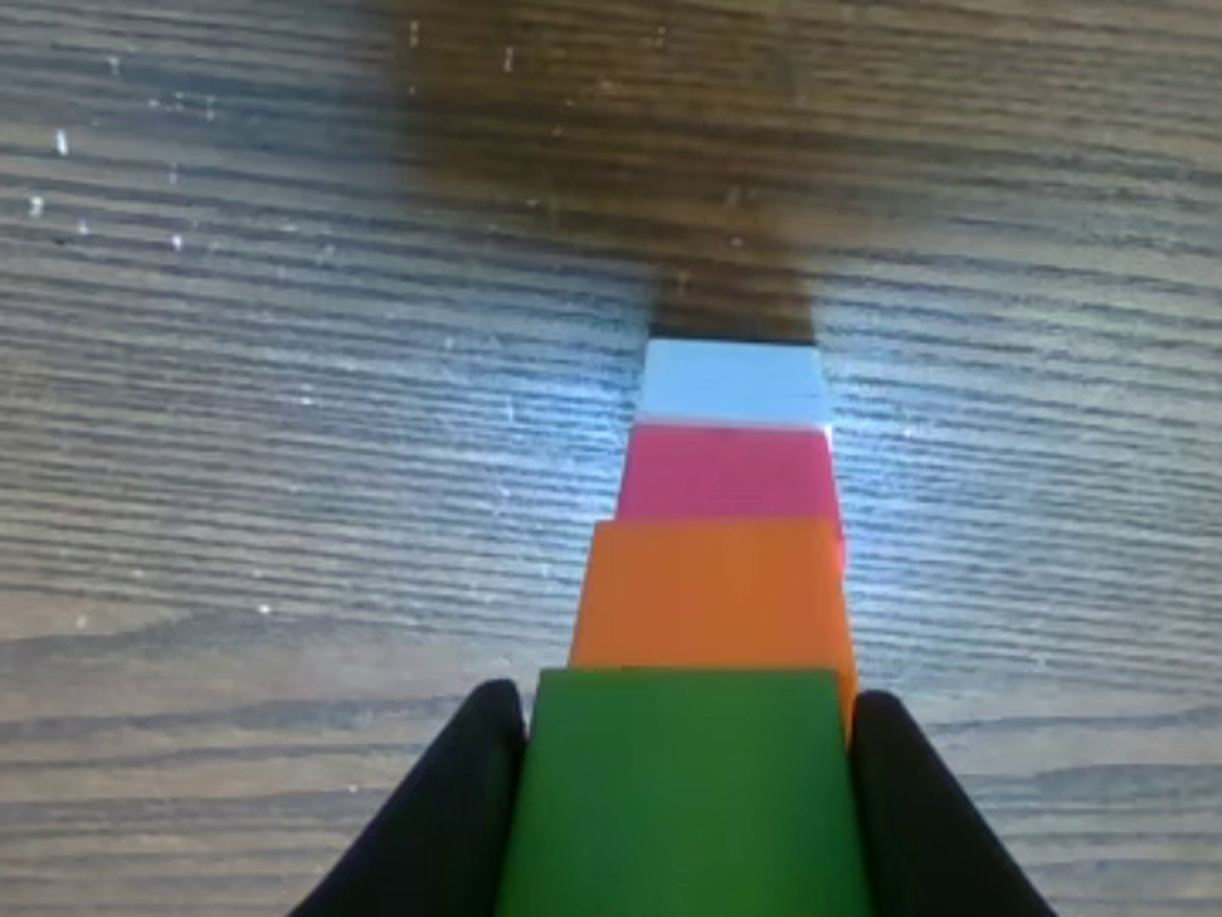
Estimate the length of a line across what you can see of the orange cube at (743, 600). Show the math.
Actual size ~ 2.5 cm
Endpoints: (587, 569), (846, 621)
Apparent size = sqrt((846 - 587)**2 + (621 - 569)**2) = 264 px
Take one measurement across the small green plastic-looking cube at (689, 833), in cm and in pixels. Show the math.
Actual size ~ 2.3 cm
Endpoints: (514, 833), (857, 833)
Apparent size = 857 - 514 = 343 px
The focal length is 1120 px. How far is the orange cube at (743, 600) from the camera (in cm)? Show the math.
Distance from the camera = focal length * actual size / apparent size = 1120 * 2.5 / 264 = 10.6 cm
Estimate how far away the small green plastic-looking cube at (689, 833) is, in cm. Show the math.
Distance from the camera = focal length * actual size / apparent size = 1120 * 2.3 / 343 = 7.5 cm
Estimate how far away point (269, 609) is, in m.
0.189
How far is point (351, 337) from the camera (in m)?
0.168
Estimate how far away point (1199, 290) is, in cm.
16.3
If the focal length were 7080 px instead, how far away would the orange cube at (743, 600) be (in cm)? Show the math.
Distance from the camera = focal length * actual size / apparent size = 7080 * 2.5 / 264 = 67.0 cm
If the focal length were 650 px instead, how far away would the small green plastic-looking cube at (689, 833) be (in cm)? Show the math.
Distance from the camera = focal length * actual size / apparent size = 650 * 2.3 / 343 = 4.4 cm
